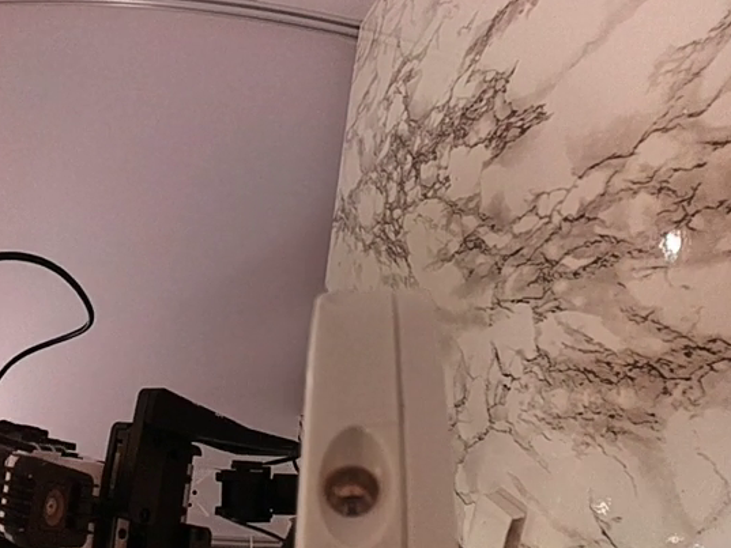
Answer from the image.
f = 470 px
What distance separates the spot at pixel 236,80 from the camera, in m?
About 0.758m.
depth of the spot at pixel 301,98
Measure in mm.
About 786mm.
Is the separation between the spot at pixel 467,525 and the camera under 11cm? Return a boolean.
False
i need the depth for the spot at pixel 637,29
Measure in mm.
About 164mm.
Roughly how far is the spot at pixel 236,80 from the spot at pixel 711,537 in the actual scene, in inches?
About 33.4in.
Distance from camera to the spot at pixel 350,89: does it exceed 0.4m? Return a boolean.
True
